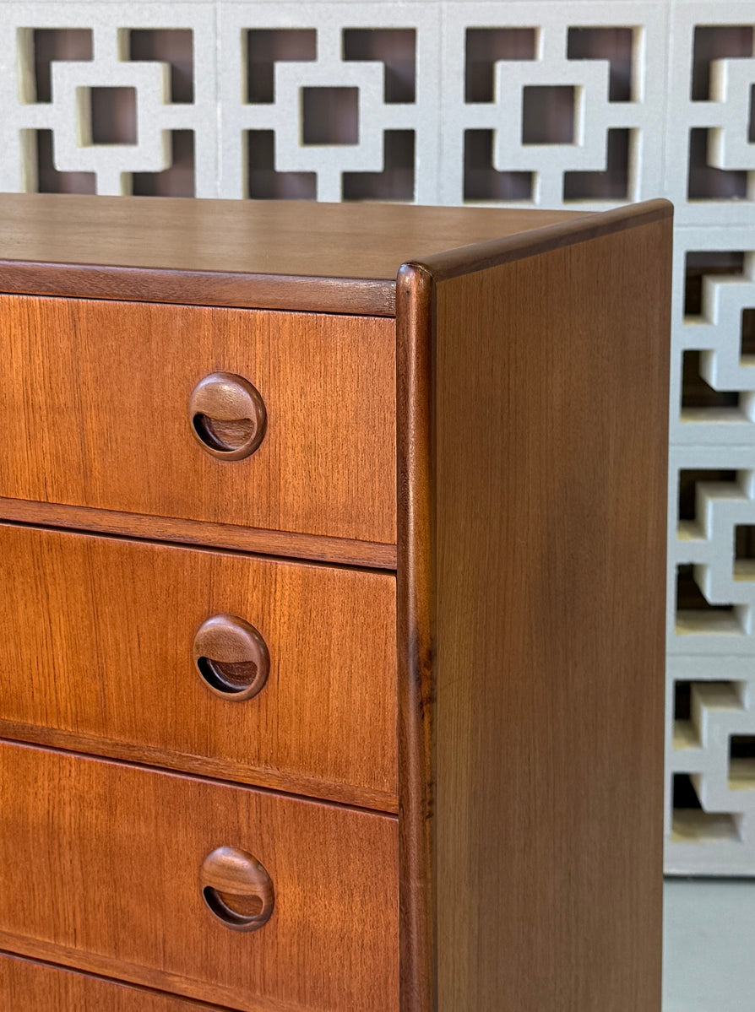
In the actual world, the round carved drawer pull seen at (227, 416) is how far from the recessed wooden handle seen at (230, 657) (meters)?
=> 0.18
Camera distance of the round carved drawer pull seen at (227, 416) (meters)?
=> 1.43
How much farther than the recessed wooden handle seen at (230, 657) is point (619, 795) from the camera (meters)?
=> 0.22
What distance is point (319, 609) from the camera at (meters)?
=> 1.44
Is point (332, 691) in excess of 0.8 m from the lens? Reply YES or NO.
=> YES
